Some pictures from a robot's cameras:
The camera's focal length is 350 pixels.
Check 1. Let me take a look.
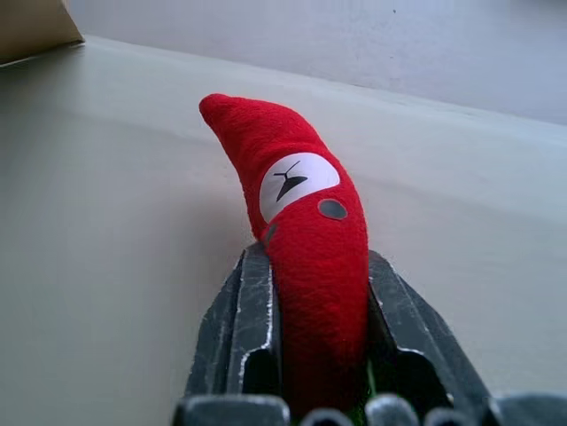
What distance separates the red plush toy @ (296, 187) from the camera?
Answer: 8.3cm
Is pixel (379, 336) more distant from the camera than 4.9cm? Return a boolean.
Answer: true
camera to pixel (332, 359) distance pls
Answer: 6.2cm
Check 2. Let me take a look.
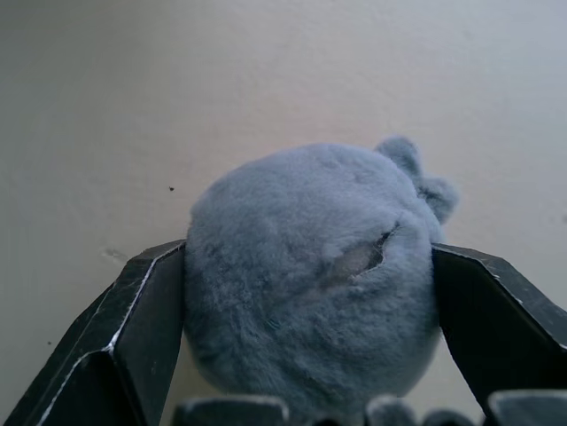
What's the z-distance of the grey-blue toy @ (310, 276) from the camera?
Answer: 7.8cm
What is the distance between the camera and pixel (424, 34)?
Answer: 16.5cm
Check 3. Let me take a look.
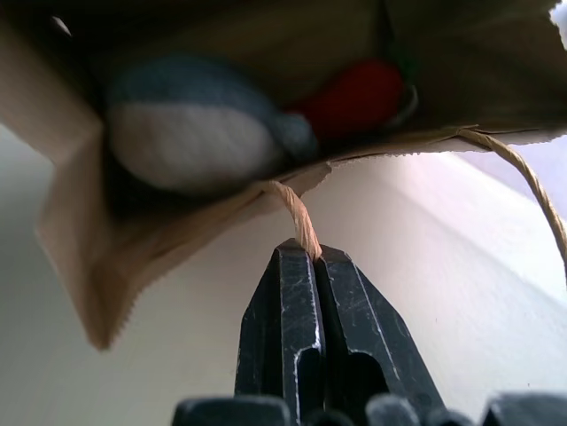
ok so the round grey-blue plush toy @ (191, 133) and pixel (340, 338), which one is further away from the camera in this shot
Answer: the round grey-blue plush toy @ (191, 133)
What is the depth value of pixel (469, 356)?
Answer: 17.0cm
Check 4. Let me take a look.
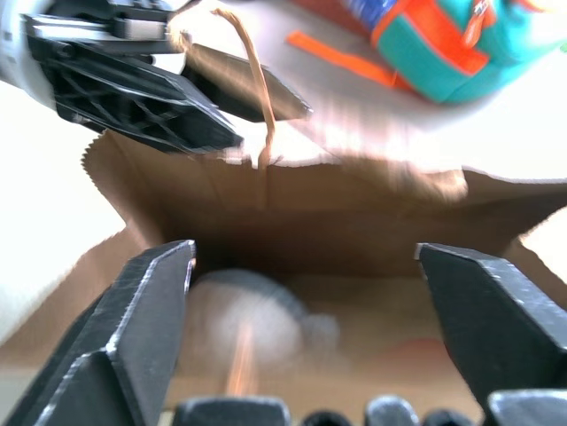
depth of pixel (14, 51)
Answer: 13.4cm
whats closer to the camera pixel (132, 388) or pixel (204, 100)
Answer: pixel (132, 388)
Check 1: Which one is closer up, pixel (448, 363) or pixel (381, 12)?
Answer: pixel (448, 363)
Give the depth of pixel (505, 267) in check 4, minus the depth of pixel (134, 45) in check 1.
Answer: -10.3cm
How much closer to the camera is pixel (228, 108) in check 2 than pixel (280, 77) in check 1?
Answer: 2.2cm
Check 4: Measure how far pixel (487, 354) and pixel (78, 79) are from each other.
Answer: 15.4cm
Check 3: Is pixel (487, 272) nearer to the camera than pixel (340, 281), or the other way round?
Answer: pixel (340, 281)
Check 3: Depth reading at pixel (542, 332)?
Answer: 17.7cm
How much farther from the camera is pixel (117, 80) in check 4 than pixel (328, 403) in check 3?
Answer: 5.5cm
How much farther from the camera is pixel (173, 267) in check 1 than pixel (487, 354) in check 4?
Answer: 4.4cm
